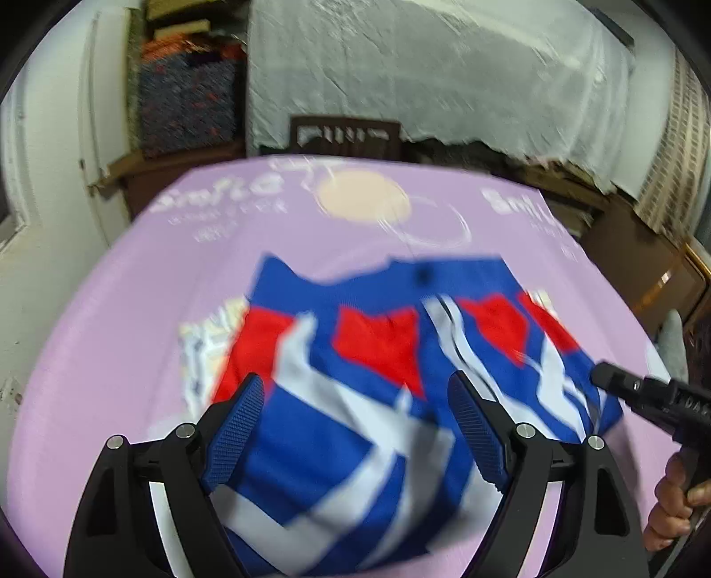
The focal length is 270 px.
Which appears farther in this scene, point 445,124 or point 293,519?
point 445,124

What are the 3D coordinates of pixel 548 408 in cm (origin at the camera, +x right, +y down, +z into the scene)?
(12.4, 6.9, 13.6)

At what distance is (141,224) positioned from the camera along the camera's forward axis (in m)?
0.320

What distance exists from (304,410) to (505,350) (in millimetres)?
136

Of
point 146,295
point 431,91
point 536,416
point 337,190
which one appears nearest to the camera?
point 536,416

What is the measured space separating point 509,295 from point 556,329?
0.223ft

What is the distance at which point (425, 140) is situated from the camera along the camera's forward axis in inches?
37.19

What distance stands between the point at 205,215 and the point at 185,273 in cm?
13.8

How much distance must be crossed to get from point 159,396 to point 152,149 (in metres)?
1.348

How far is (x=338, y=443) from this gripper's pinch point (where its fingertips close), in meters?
0.042

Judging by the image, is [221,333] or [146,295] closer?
[221,333]

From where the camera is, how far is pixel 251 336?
17.2 centimetres

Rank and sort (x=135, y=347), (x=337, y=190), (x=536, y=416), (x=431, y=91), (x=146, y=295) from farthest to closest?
(x=431, y=91) → (x=337, y=190) → (x=146, y=295) → (x=135, y=347) → (x=536, y=416)

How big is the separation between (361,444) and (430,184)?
50.6 centimetres

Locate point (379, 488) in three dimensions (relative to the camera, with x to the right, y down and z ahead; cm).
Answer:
(1.2, 9.7, 11.9)

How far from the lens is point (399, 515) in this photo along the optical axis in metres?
0.109

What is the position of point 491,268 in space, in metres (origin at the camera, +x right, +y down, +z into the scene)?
(0.134, -0.034, 0.248)

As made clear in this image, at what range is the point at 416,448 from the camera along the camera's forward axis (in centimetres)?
13.0

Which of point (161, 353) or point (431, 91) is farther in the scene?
point (431, 91)

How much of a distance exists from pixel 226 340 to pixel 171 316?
0.079m

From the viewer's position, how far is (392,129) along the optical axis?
722 mm

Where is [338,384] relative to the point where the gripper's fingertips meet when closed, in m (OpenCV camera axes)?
(-0.010, 0.012, 0.019)

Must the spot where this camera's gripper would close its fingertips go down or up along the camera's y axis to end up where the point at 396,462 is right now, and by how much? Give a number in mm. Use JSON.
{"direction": "down", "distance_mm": 50}

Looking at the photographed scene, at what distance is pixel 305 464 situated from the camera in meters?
0.124

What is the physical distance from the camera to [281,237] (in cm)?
32.0

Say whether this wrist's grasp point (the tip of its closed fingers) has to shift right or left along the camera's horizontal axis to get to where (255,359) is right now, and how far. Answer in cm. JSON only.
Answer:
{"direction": "left", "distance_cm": 6.4}

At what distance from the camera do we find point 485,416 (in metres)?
0.074
